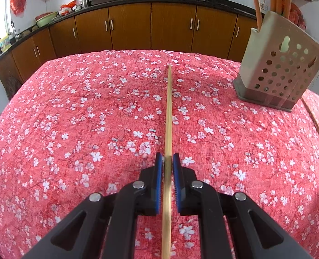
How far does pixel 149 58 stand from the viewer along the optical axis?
0.822 ft

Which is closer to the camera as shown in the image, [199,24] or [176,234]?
[176,234]

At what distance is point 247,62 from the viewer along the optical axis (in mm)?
159

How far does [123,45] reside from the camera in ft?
3.663

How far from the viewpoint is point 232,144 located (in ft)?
0.453

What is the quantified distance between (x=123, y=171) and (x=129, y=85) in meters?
0.128

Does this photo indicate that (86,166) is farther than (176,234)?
Yes

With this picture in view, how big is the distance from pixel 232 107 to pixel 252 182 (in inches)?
4.18

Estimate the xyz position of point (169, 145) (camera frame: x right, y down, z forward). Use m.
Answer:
(0.009, 0.015, 0.130)

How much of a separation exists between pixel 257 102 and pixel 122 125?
19.9 centimetres

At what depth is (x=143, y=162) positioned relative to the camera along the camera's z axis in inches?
5.02

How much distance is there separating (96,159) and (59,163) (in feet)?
0.160

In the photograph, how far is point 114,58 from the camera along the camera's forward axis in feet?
0.836

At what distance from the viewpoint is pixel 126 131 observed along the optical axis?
5.84 inches

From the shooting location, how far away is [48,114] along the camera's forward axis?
0.164 meters

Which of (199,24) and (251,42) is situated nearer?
(251,42)

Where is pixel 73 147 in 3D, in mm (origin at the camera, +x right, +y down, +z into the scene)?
(-96, 21, 134)
